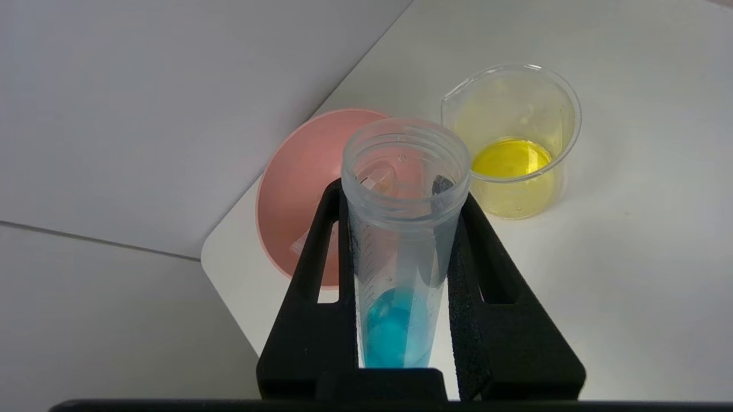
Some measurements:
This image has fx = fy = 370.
Prompt: Tell me how far into the scene the tube at 401,246 sits, measured from the camera. Use cm.
Response: It's roughly 10.3 cm from the lens.

Prompt: what is distance of point 342,66 to the camera
Use cm.
Response: Roughly 40.4 cm.

Prompt: What's the 3D distance point 170,31 to point 157,169 in cm?
Response: They're about 12.3 cm apart.

Prompt: Which lies at the greater depth: point 526,357 or point 536,218?
Response: It would be point 536,218.

